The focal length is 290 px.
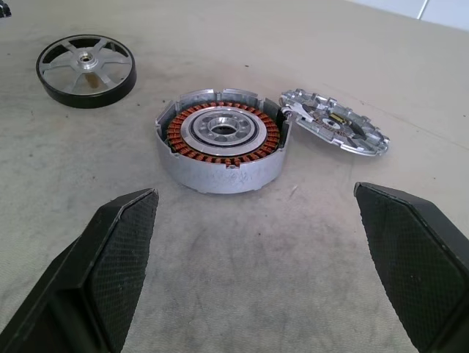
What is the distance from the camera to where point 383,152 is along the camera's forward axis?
20.4 cm

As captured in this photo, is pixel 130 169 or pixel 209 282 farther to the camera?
pixel 130 169

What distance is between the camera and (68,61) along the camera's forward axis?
251mm

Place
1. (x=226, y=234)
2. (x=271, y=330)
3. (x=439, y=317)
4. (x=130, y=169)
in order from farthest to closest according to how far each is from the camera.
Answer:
1. (x=130, y=169)
2. (x=226, y=234)
3. (x=271, y=330)
4. (x=439, y=317)

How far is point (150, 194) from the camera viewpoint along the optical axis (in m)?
0.10

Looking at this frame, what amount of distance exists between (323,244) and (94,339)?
123 mm

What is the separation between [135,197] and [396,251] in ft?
0.24

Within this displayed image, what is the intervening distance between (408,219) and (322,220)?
97 mm

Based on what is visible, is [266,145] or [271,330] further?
[266,145]

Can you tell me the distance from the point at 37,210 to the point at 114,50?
17.8 centimetres

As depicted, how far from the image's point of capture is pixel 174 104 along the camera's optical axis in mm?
219

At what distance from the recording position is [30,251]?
0.15 m

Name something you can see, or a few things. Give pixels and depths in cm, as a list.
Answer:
- rotor [87, 69]: 25.4 cm

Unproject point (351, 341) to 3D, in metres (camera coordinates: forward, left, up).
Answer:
(0.122, -0.051, -0.070)

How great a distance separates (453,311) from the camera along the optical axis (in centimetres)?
5.8

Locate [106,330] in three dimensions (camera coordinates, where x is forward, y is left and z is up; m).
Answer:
(0.063, 0.027, -0.034)

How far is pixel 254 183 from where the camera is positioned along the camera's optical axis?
0.18 meters

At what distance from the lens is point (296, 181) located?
18.9 centimetres
